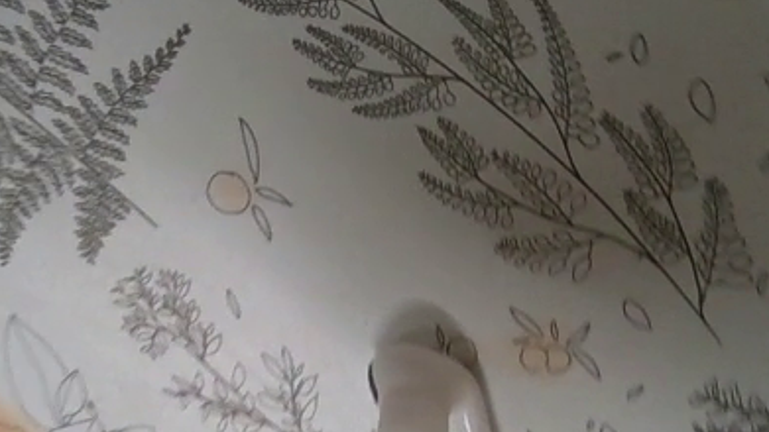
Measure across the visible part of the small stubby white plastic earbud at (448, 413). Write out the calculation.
True size ≈ 2.2 cm
Endpoints: (376, 397), (492, 424)
Apparent size = √((492 − 376)² + (424 − 397)²) = 119 px
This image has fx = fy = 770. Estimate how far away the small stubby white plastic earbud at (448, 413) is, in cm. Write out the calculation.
Distance from the camera = focal length × true size ÷ apparent size = 770 × 2.2 ÷ 119 = 14.2 cm
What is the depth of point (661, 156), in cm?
12.6
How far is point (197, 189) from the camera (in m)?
0.145
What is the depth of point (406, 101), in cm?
13.3
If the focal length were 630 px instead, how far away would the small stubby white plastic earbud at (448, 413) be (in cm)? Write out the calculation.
Distance from the camera = focal length × true size ÷ apparent size = 630 × 2.2 ÷ 119 = 11.6 cm
